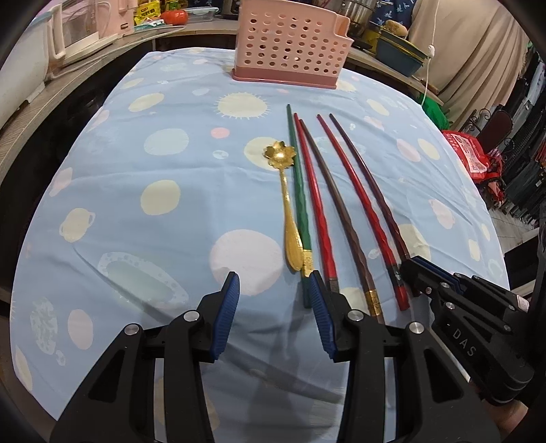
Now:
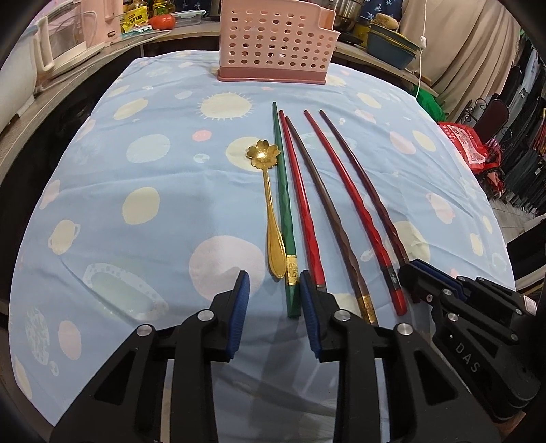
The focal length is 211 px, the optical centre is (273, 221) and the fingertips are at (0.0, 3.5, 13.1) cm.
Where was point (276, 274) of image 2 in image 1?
[293, 266]
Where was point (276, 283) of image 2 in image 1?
[293, 275]
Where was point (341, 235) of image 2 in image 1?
[351, 234]
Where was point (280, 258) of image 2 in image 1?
[297, 252]
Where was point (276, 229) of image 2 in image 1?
[293, 225]
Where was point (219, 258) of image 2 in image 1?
[240, 250]
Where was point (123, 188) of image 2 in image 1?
[140, 180]
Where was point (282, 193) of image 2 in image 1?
[298, 192]
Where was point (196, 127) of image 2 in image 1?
[213, 124]
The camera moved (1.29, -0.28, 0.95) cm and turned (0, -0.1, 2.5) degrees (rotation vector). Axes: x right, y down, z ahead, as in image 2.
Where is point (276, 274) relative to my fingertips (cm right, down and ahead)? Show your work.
In image 1: (293, 266)
Lens distortion: too large to triangulate
Depth by eye ≈ 12.8 cm
Right of the camera = (x − centre x) × depth / focal length = (276 − 273) × 12.8 / 211 = 0.2 cm
Down from the camera = (y − centre y) × depth / focal length = (274 − 221) × 12.8 / 211 = 3.2 cm
From the fingertips = (right, down, depth) − fingertips = (0.2, 3.2, 12.8) − (0.0, 3.5, 13.1) = (0.2, -0.3, -0.3) cm
Between the fingers? yes
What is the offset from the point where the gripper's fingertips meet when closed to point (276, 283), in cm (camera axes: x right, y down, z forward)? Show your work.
In image 1: (293, 275)
Lens distortion: small
Corrected for the turn = (293, 275) rotated by (0, 0.1, -2.5) degrees = (296, 274)
Disparity in x = 296 − 276 = 20 px
Pixels from centre = 296 − 273 = 23 px
Depth = (focal length × move right − pixels from centre × move ahead) / disparity = (211 × 1.29 − 23 × 0.95) / 20 = (272.19 − 21.85) / 20 = 250.34 / 20 = 12.5 cm
Right of the camera = (x − centre x) × depth / focal length = (276 − 273) × 12.5 / 211 = 0.2 cm
Down from the camera = (y − centre y) × depth / focal length = (283 − 221) × 12.5 / 211 = 3.7 cm
From the fingertips = (right, down, depth) − fingertips = (0.2, 3.7, 12.5) − (0.0, 3.5, 13.1) = (0.2, 0.2, -0.6) cm
Between the fingers? yes
